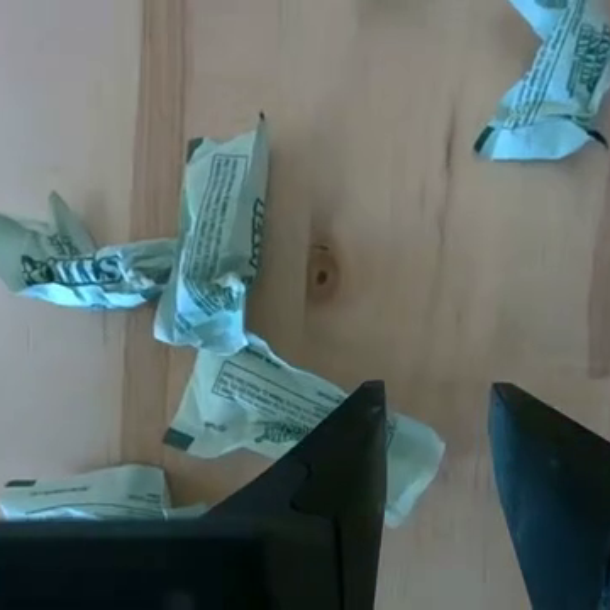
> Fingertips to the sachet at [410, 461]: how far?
0.8 inches
